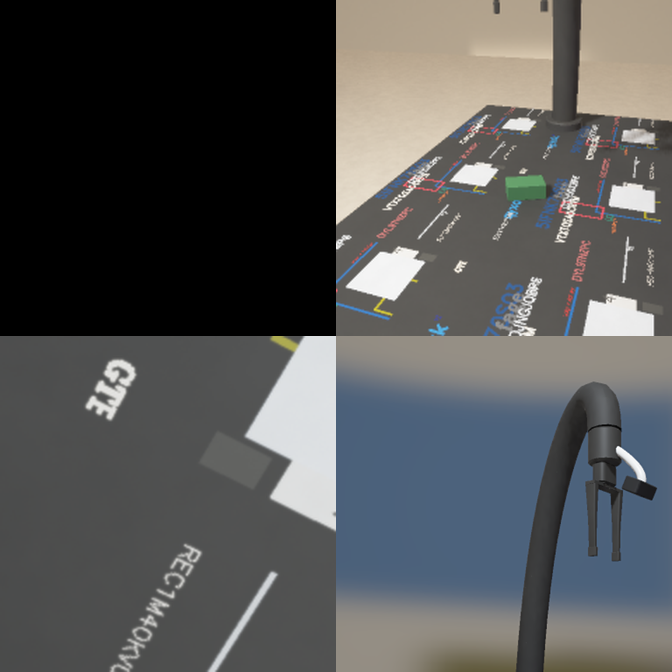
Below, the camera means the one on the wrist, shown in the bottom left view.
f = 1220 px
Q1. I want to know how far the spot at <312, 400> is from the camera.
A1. ~41.0 cm

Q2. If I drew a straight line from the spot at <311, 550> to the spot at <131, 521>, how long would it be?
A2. ~6.5 cm

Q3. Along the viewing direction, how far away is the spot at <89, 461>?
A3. ~41.9 cm

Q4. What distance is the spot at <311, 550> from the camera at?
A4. ~43.3 cm

